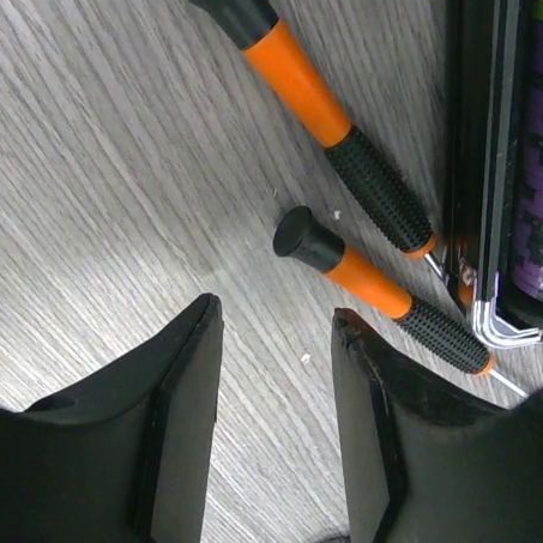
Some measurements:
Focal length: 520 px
What forward distance along the approach axis separates the fingertips from the screwdriver at column 305, row 242, in cm?
Answer:
1.3 cm
If I wanted my jaws lined up with the screwdriver at column 305, row 242, how far would I slide sideways, in cm?
Answer:
0.9 cm to the right
